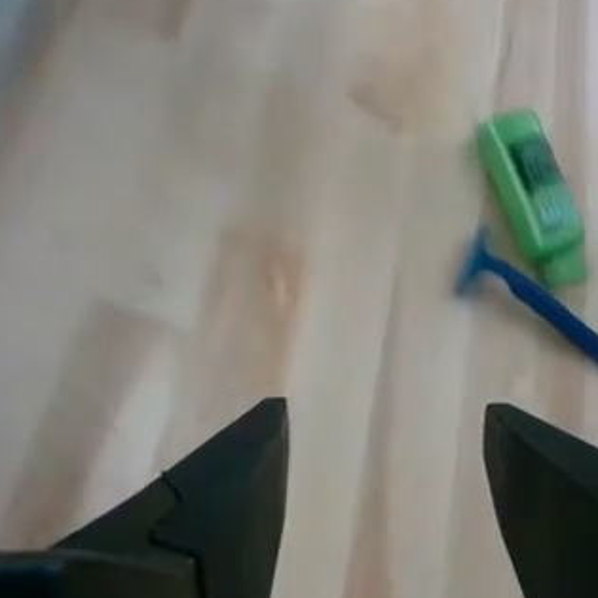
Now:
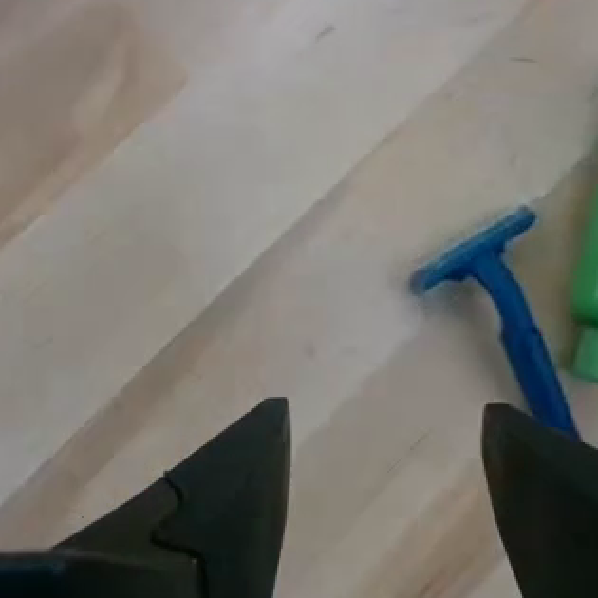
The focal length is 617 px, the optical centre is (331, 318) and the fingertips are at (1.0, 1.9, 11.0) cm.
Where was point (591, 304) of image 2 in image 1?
[538, 250]
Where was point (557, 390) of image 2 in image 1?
[552, 300]
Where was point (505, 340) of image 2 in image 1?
[515, 291]
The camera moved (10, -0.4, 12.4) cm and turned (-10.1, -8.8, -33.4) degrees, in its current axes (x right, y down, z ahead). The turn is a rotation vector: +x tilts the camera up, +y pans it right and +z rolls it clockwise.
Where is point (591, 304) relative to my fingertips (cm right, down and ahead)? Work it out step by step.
Match in image 1: (538, 250)
Lens distortion: small
Without the rotation = (538, 250) rotated by (10.1, 8.8, 33.4) degrees = (686, 301)
Parallax in x = 686 - 591 = 95 px
Pixels from centre = 686 - 331 = 355 px
Depth = (focal length × move right - pixels from centre × move ahead) / parallax = (617 × 10 - 355 × 12.4) / 95 = (6170 - 4402) / 95 = 1768 / 95 = 18.6 cm
Right of the camera = (x - centre x) × depth / focal length = (591 - 331) × 18.6 / 617 = 7.8 cm
Down from the camera = (y - centre y) × depth / focal length = (304 - 318) × 18.6 / 617 = -0.4 cm
From the fingertips = (right, down, depth) - fingertips = (7.8, -0.4, 18.6) - (1.0, 1.9, 11.0) = (6.8, -2.3, 7.6) cm
If I closed now, would that point be between the fingertips? no
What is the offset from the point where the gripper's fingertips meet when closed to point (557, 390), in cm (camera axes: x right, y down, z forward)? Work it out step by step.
Match in image 1: (552, 300)
Lens distortion: small
Without the rotation = (552, 300) rotated by (10.1, 8.8, 33.4) degrees = (664, 354)
Parallax in x = 664 - 557 = 107 px
Pixels from centre = 664 - 331 = 333 px
Depth = (focal length × move right - pixels from centre × move ahead) / parallax = (617 × 10 - 333 × 12.4) / 107 = (6170 - 4129.2) / 107 = 2040.8 / 107 = 19.1 cm
Right of the camera = (x - centre x) × depth / focal length = (557 - 331) × 19.1 / 617 = 7.0 cm
Down from the camera = (y - centre y) × depth / focal length = (390 - 318) × 19.1 / 617 = 2.2 cm
From the fingertips = (right, down, depth) - fingertips = (7.0, 2.2, 19.1) - (1.0, 1.9, 11.0) = (6.0, 0.3, 8.1) cm
If I closed now, would that point be between the fingertips? no
